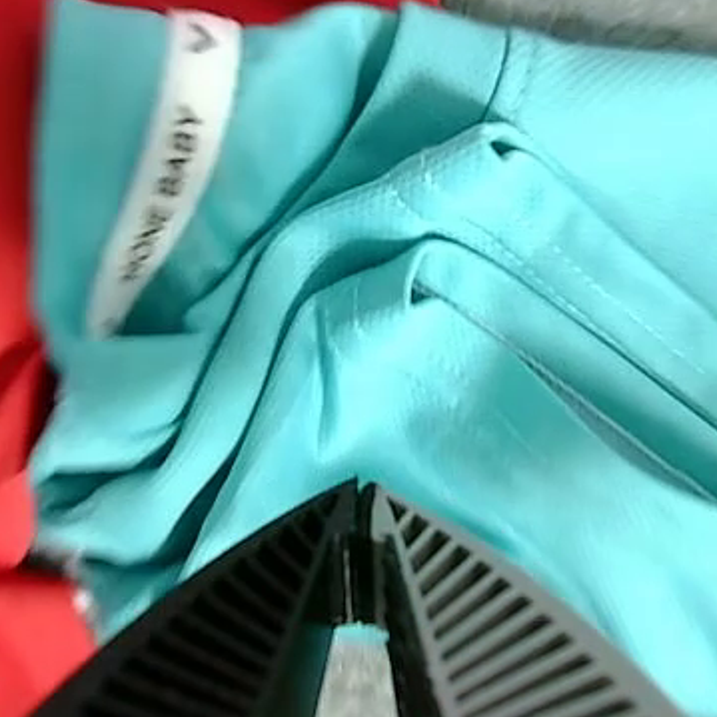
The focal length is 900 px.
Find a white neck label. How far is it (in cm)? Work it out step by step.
Position in the image: (194, 102)
Edge pixels: (130, 309), (213, 17)
Span in the image = sqrt((213 - 130)**2 + (309 - 17)**2) = 304 px
Physical span ~ 5.2 cm
Distance = focal length * physical span / span in the image = 900 * 5.2 / 304 = 15.4 cm
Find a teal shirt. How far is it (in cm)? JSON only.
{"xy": [678, 322], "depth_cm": 17.1}
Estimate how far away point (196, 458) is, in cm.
16.4
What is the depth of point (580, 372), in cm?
17.0
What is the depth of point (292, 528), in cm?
11.9
